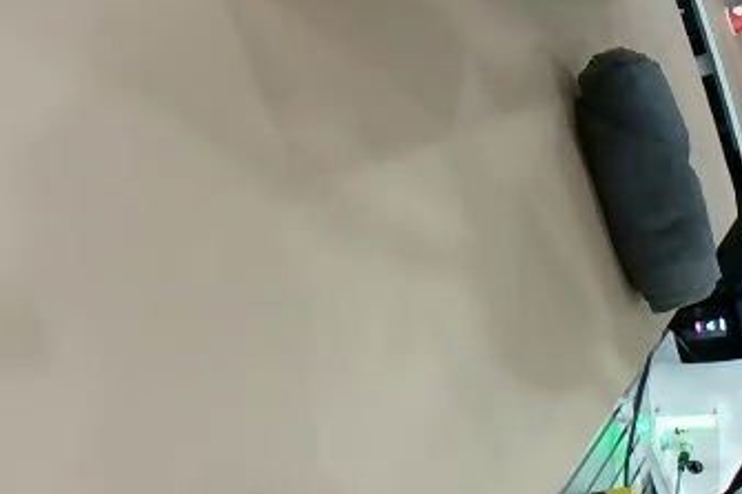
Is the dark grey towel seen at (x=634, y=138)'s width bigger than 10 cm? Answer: no
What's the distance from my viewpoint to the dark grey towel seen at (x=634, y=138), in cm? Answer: 60.3
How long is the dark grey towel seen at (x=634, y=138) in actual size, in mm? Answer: 209
